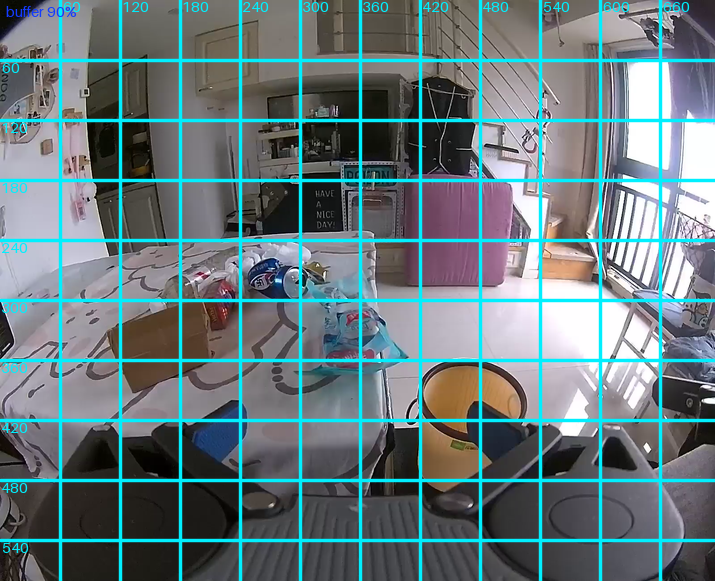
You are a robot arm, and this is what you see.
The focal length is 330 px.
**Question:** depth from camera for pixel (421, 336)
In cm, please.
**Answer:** 176

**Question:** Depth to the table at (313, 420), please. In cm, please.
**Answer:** 32

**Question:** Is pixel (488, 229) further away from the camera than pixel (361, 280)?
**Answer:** yes

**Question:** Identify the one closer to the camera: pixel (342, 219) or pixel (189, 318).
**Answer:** pixel (189, 318)

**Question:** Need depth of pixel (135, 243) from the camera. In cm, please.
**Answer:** 230

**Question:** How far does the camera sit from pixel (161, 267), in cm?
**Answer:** 71

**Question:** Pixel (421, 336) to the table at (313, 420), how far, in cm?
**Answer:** 149

